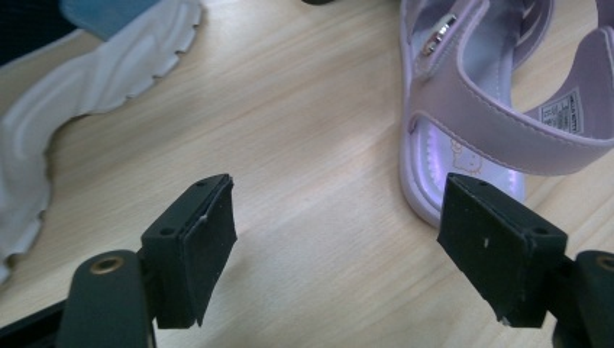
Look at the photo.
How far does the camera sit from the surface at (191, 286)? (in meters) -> It's roughly 0.069 meters from the lens.
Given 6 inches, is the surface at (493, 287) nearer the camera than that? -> Yes.
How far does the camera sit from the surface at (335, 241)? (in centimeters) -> I'd estimate 12.9 centimeters.
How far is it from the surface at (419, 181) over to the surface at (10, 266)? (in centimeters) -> About 15.8 centimeters apart.
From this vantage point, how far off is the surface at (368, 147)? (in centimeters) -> About 15.1 centimeters.
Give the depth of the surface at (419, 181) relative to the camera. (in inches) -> It's roughly 5.2 inches from the lens.
